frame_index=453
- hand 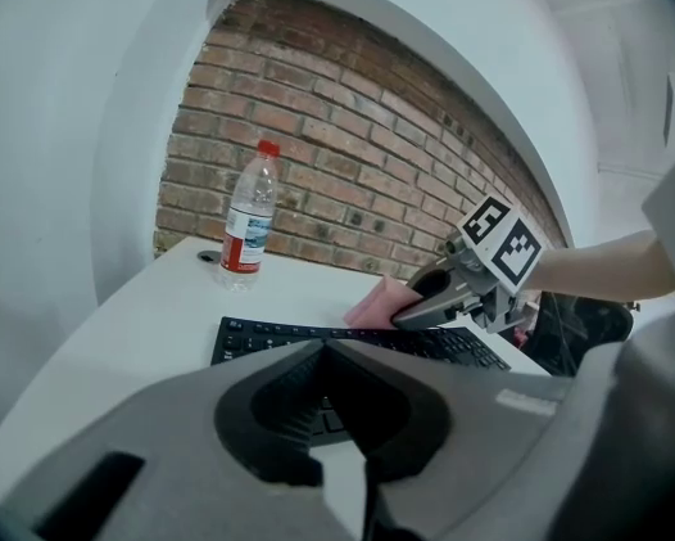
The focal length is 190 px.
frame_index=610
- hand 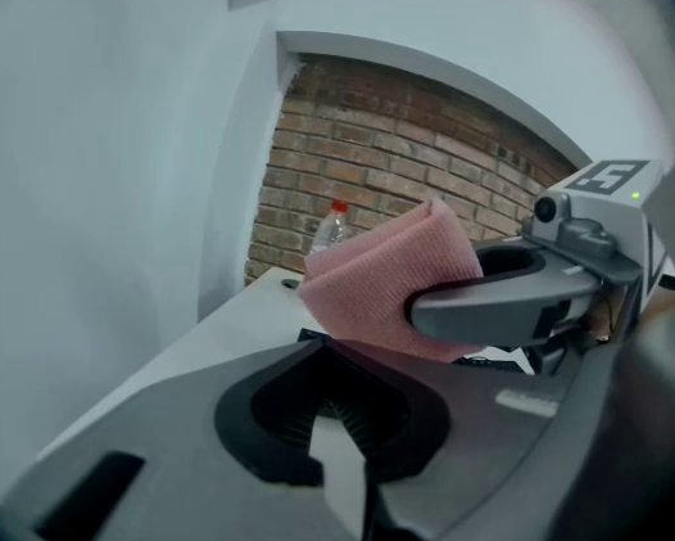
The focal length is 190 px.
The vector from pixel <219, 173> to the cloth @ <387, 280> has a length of 17.4in.
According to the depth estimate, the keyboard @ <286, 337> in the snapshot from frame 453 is 7.7in from the camera.
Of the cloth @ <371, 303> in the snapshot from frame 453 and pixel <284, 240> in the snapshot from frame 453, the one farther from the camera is pixel <284, 240> in the snapshot from frame 453.
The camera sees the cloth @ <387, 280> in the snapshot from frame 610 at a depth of 4.0in.
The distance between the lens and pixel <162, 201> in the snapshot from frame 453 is 13.1in.
